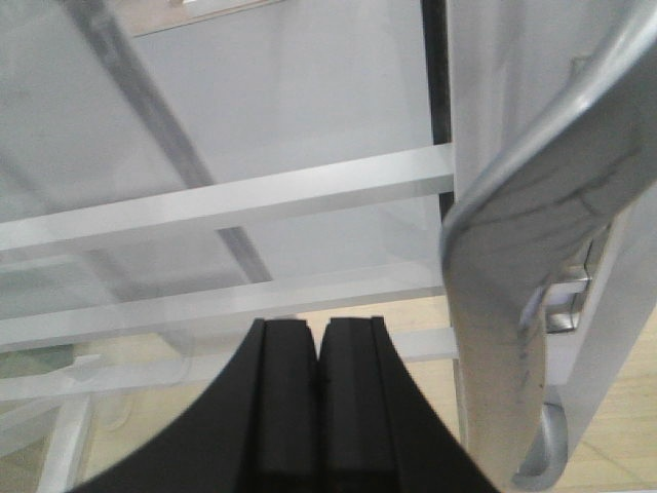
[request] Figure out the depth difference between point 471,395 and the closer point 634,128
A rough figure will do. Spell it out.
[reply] Eleven centimetres
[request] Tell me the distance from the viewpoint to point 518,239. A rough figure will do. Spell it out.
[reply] Eleven centimetres
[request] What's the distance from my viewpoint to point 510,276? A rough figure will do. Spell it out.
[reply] Twelve centimetres
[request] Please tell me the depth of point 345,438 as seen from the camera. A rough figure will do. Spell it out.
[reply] Eight centimetres
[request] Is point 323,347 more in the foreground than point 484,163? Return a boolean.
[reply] True
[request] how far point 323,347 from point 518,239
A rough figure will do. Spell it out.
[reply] Five centimetres
